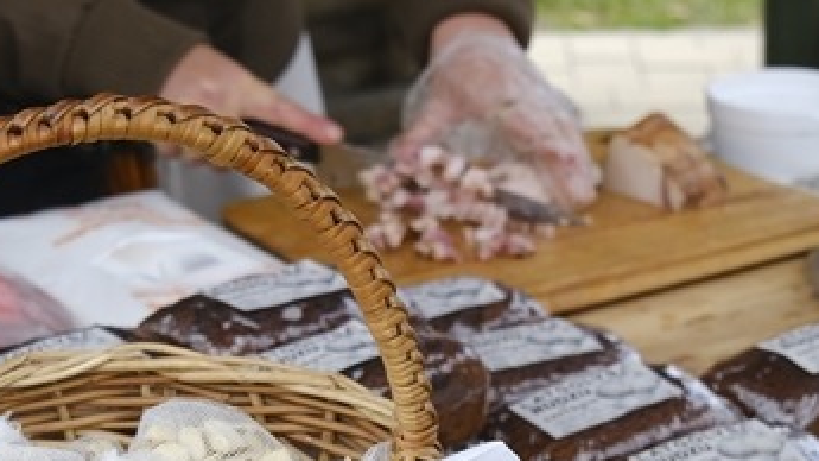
[INFO] the knife located at (369, 158) breadth: 0.03 m
[INFO] measured depth of the knife located at (369, 158): 2.12 m
